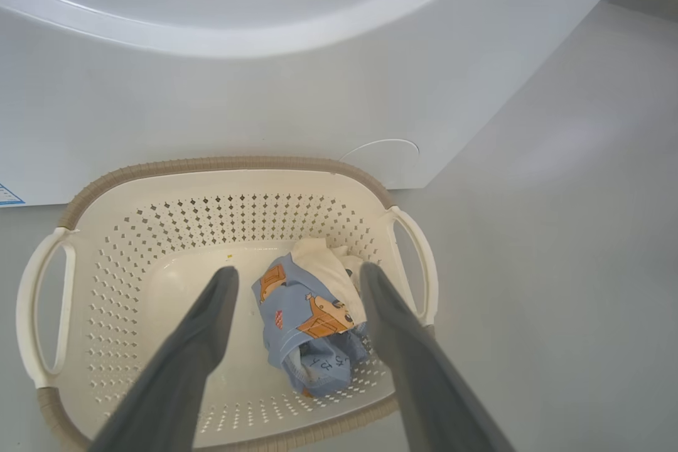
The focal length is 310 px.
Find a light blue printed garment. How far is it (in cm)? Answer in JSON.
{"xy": [311, 333], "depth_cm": 25.7}
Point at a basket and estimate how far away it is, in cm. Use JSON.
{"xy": [174, 218], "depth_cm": 33.2}
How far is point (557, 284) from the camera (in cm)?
46.2
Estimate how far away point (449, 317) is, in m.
0.410
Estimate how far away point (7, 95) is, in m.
0.217
